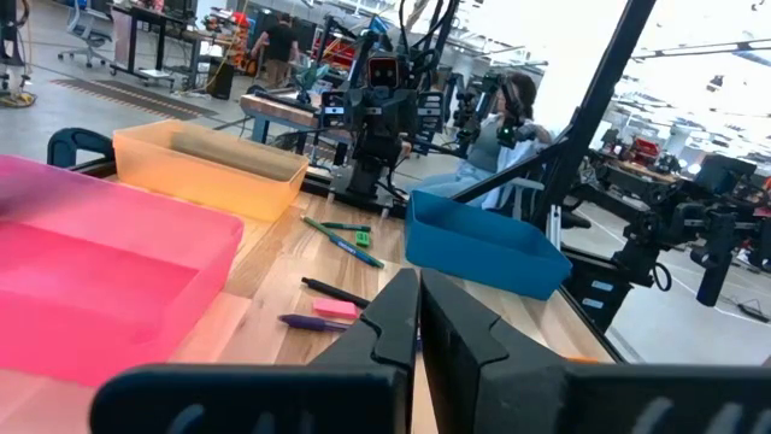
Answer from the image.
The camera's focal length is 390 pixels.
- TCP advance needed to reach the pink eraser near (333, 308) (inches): 10.6
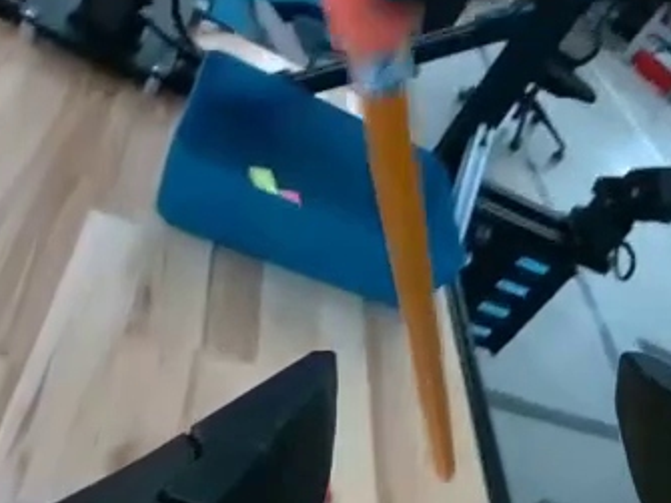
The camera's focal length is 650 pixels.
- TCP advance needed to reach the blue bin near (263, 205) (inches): 15.1
